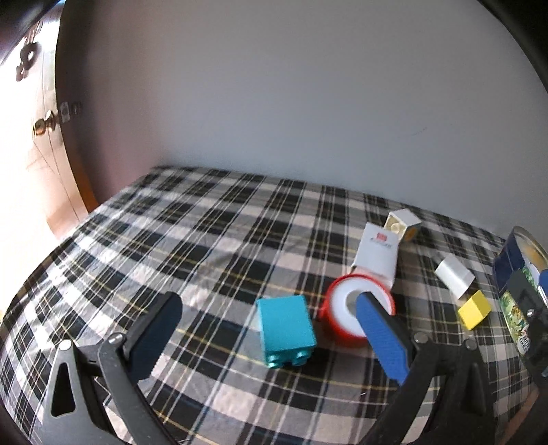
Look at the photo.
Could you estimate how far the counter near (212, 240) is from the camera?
roughly 9 in

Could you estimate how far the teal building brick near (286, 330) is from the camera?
roughly 5 in

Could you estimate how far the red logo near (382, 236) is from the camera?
roughly 8 in

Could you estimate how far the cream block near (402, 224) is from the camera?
roughly 8 in

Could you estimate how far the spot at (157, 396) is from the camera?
roughly 4 in

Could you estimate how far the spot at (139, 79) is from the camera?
roughly 12 in

